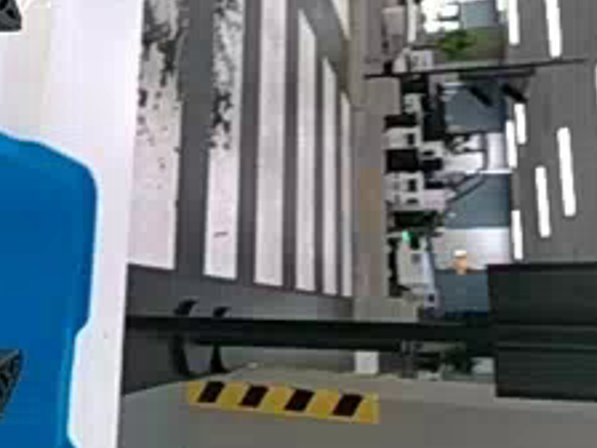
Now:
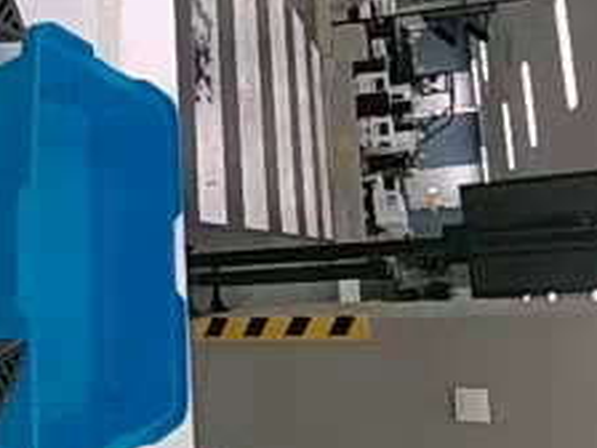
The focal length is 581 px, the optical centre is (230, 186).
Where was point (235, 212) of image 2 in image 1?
[246, 265]
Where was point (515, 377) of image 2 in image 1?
out of view
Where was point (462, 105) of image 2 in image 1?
[495, 166]
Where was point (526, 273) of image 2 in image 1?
[561, 375]
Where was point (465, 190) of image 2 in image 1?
[493, 270]
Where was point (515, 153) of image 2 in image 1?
[550, 220]
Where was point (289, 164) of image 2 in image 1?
[309, 216]
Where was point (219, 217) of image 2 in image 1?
[227, 271]
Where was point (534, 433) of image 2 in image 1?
out of view
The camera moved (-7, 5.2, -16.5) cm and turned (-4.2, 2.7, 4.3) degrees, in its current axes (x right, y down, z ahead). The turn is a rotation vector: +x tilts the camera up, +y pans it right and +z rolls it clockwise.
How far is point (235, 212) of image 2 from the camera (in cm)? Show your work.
Same point in image 1: (246, 265)
Lens distortion: small
With the camera's turn undone = (246, 265) rotated by (4.2, -2.7, -4.3) degrees = (223, 222)
Disparity in x = 223 - 235 = -12 px
Pixels from centre = 223 - 230 = -7 px
Depth = (focal length * move right - pixels from centre * move ahead) / disparity = (581 * (-7) - (-7) * (-16.5)) / (-12) = (-4067 - 115.5) / (-12) = -4182.5 / (-12) = 348.5 cm
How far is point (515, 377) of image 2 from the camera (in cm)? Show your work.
Same point in image 1: out of view, so can't triangulate
Estimated depth ~ 220.6 cm
